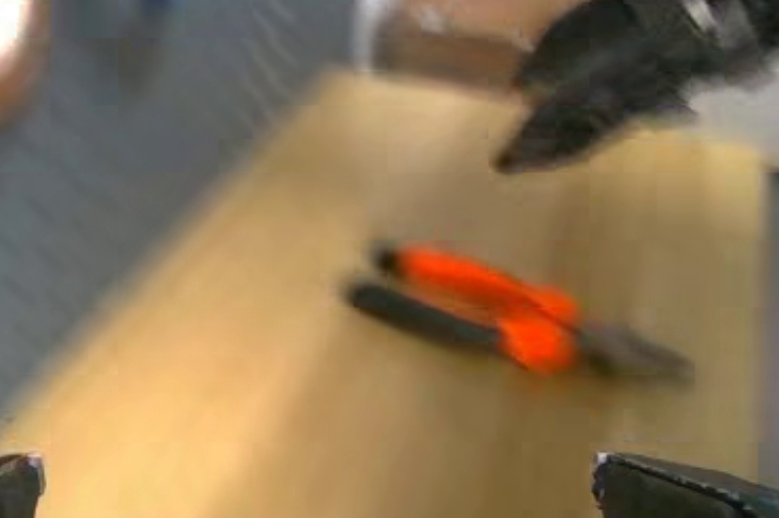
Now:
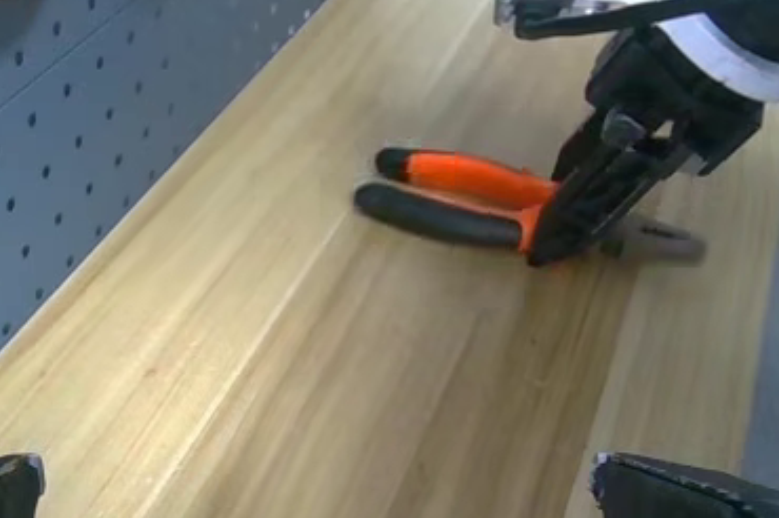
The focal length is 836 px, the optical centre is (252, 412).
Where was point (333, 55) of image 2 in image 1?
[306, 165]
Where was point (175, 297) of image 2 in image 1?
[154, 416]
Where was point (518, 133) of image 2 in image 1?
[495, 238]
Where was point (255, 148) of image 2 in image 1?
[232, 259]
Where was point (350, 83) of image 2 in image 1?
[324, 192]
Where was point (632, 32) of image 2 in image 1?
moved
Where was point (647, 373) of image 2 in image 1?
hidden
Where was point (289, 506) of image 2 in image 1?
out of view
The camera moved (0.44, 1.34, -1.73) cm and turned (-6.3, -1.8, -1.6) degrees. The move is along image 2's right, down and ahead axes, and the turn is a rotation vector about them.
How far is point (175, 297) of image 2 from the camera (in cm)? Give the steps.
In image 1: (154, 416)
Lens distortion: small
Corrected for the turn = (154, 416) rotated by (6.3, 1.8, 1.6) degrees = (181, 322)
Disparity in y = 322 - 297 = 25 px
Pixels from centre = 322 - 412 = -90 px
Depth = (focal length · move down - pixels from centre · move ahead) / disparity = (836 · 1.34 - (-90) · (-1.73)) / 25 = (1120.24 - 155.7) / 25 = 964.54 / 25 = 38.6 cm
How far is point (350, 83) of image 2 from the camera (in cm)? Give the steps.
In image 1: (324, 192)
Lens distortion: small
Corrected for the turn = (324, 192) rotated by (6.3, 1.8, 1.6) degrees = (361, 92)
Disparity in x = 361 - 350 = 11 px
Pixels from centre = 361 - 252 = 109 px
Depth = (focal length · move right - pixels from centre · move ahead) / disparity = (836 · 0.44 - 109 · (-1.73)) / 11 = (367.84 - (-188.57)) / 11 = 556.41 / 11 = 50.6 cm
